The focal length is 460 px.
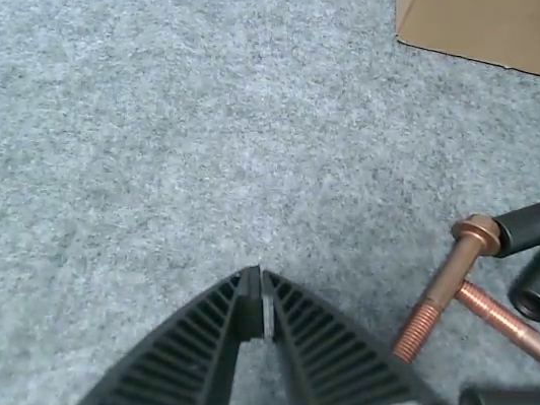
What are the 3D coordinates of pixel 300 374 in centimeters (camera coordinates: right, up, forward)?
(0.6, -3.4, 9.1)

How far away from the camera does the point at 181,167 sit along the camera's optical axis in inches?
7.93

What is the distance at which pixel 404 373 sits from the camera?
8.7cm

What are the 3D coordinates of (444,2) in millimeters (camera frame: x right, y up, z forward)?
(86, 99, 224)

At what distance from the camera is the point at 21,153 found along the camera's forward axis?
19.5 cm

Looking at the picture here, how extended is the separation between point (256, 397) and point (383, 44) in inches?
7.65

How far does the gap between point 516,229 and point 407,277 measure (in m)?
0.05

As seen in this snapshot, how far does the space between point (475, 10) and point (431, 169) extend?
83 millimetres

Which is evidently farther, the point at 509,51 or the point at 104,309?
the point at 509,51

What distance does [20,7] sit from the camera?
0.758 ft

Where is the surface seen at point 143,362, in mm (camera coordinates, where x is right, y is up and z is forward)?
(-25, -32, 94)

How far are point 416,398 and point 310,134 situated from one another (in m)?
0.15

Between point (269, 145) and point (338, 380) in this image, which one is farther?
point (269, 145)

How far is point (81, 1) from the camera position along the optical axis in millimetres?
238

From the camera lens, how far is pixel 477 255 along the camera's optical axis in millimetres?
188

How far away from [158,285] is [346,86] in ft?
0.45

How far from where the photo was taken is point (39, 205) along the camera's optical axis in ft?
0.61

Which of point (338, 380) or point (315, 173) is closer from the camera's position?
point (338, 380)

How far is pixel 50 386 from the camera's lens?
0.16 metres

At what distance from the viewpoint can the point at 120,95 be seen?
0.703ft

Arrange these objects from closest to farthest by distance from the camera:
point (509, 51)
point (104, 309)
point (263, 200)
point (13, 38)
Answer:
point (104, 309) → point (263, 200) → point (13, 38) → point (509, 51)

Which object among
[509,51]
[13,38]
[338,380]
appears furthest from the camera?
[509,51]

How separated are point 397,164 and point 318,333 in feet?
0.44
